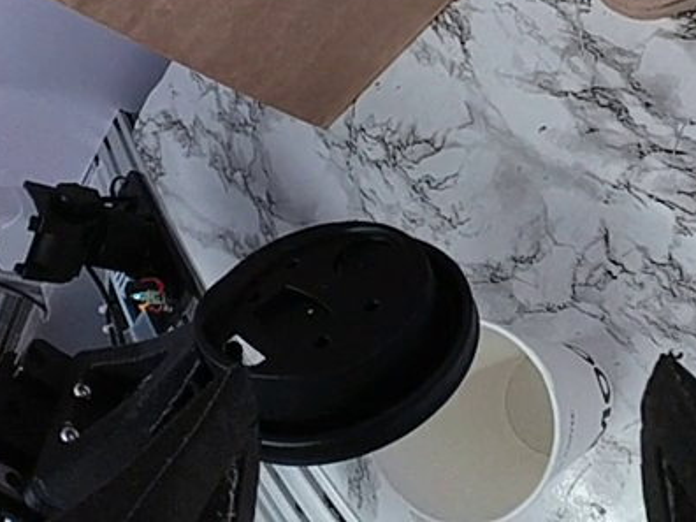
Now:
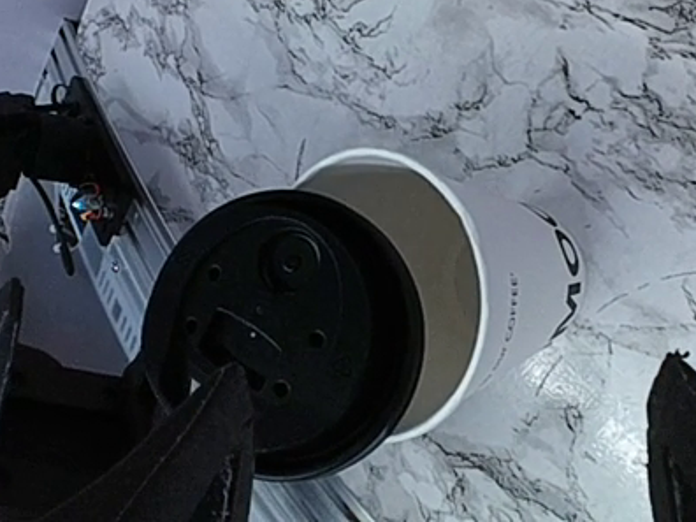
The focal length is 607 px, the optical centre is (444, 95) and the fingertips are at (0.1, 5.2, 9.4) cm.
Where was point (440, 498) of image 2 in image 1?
out of view
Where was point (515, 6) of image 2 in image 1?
[567, 179]
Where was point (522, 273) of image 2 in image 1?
[577, 408]
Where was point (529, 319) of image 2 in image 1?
[577, 441]
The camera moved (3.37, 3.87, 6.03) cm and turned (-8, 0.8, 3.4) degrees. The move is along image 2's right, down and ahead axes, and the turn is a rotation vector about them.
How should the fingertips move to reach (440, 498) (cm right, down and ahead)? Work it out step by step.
In image 1: out of view, so can't triangulate
Estimated depth ~ 25.2 cm
Right of the camera ~ -0.2 cm
Down from the camera ~ 19.7 cm
Offset = (right, down, depth) - fingertips = (-0.2, 19.7, 25.2) - (0.1, 5.2, 9.4) = (-0.3, 14.5, 15.8) cm
Would closing now pinch that exact spot? no
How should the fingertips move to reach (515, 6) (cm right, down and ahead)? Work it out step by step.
In image 1: (567, 179)
Lens distortion: small
With the camera's turn undone = (567, 179) rotated by (8, -0.8, -3.4) degrees = (559, 87)
Parallax in y = 87 - 6 = 81 px
Pixels from centre = 87 - 95 = -8 px
Depth = (focal length * move down - pixels from centre * move ahead) / parallax = (607 * 3.87 - (-8) * 6.03) / 81 = (2349.09 - (-48.24)) / 81 = 2397.33 / 81 = 29.6 cm
Right of the camera = (x - centre x) * depth / focal length = (515 - 444) * 29.6 / 607 = 3.5 cm
Down from the camera = (y - centre y) * depth / focal length = (6 - 95) * 29.6 / 607 = -4.3 cm
Offset = (right, down, depth) - fingertips = (3.5, -4.3, 29.6) - (0.1, 5.2, 9.4) = (3.4, -9.5, 20.2) cm
Would closing now pinch that exact spot? no
